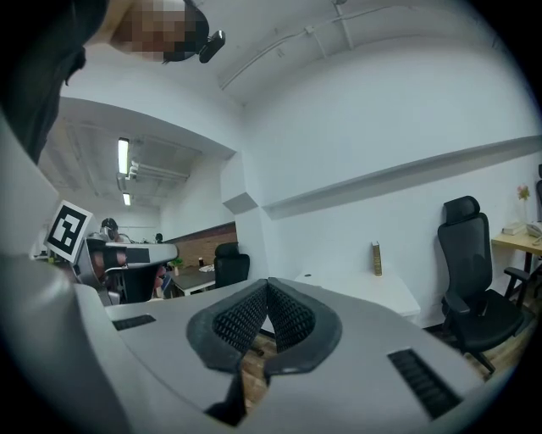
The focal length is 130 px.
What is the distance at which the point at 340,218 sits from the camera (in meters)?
1.027

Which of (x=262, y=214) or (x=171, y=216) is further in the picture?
(x=171, y=216)

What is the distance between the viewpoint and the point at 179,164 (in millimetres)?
2746

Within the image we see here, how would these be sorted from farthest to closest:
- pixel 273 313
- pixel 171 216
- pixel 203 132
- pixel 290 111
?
pixel 171 216 → pixel 290 111 → pixel 203 132 → pixel 273 313

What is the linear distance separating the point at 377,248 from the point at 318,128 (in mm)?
1098

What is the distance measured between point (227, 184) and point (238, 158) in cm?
31.0

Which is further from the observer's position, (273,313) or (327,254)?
(327,254)

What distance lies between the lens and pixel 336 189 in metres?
1.057

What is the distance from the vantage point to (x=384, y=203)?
819 millimetres

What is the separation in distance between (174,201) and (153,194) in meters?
1.456

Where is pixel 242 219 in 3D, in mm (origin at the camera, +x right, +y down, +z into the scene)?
(-320, 59, 1441)

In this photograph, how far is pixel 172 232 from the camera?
10.482 ft

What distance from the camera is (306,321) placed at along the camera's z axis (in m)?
0.063

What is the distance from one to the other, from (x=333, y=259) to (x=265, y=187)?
94.8 cm

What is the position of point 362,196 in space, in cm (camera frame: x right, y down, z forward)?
(76.8, -15.5, 92.5)

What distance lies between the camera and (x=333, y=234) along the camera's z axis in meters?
1.052

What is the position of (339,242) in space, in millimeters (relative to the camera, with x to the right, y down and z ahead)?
(592, 242, 1015)

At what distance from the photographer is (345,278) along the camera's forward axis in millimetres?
848

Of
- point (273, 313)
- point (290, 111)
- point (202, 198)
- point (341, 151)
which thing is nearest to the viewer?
point (273, 313)

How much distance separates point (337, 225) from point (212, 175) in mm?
2025

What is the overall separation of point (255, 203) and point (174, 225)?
3164 mm

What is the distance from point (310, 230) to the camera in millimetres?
1174
